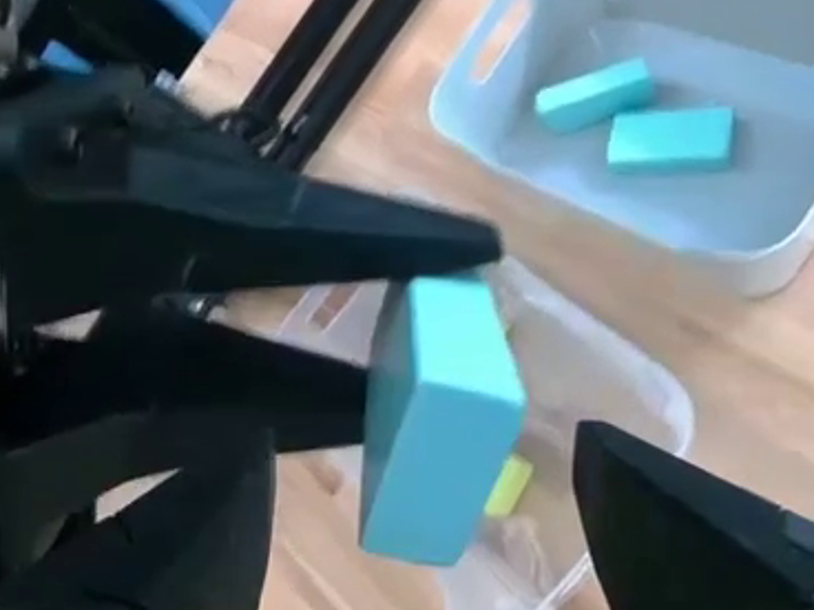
### Please report the distance between the lens and the cyan bar block at pixel <677, 140>. Give it in inches. Roughly is fine. Just the number.
15

### State the lateral offset of the cyan bar block at pixel <677, 140> with respect to the gripper tips. Give it in inches. Roughly is fine. Just the number. Count right as positive.
6

### In the gripper's camera frame: up or down to point at the cyan bar block at pixel <677, 140>?
up

